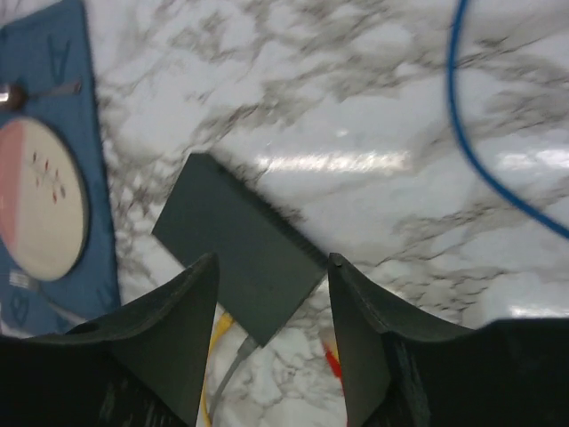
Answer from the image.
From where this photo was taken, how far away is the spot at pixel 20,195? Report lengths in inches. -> 18.6 in
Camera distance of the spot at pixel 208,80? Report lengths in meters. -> 0.323 m
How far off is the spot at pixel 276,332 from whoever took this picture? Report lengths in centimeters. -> 29.7 cm
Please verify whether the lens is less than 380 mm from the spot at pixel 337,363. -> yes
